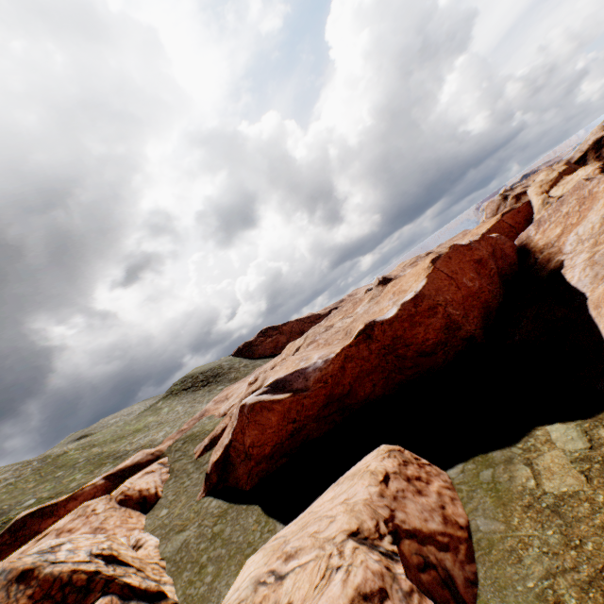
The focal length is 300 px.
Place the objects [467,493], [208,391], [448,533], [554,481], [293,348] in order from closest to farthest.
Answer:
[448,533], [554,481], [467,493], [293,348], [208,391]

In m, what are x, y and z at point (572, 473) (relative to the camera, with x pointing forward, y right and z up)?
(12.48, 11.17, -7.08)

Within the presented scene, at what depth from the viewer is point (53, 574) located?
13.0 m

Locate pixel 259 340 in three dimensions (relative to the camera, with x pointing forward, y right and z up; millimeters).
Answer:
(70312, -9998, -8899)

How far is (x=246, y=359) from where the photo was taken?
6750 cm

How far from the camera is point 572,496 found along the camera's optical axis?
38.0 feet

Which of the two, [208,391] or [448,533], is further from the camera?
[208,391]

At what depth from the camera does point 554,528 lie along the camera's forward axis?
10.8m

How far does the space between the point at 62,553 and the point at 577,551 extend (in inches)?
828

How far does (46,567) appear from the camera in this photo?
520 inches

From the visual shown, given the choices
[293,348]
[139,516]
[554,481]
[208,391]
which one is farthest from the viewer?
[208,391]

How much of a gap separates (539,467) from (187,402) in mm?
50541

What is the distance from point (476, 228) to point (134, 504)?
6174 centimetres

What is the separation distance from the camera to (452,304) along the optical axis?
24922mm

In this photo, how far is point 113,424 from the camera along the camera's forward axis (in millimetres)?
74312

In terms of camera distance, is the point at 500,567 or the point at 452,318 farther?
the point at 452,318

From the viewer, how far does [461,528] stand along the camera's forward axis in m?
12.0

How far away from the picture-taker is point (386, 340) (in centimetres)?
2369

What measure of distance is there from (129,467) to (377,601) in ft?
101

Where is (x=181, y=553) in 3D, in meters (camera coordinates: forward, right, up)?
(17.81, -7.10, -14.83)

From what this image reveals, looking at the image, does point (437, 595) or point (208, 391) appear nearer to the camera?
point (437, 595)

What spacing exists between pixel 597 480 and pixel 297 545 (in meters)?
11.9

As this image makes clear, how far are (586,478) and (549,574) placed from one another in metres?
4.55
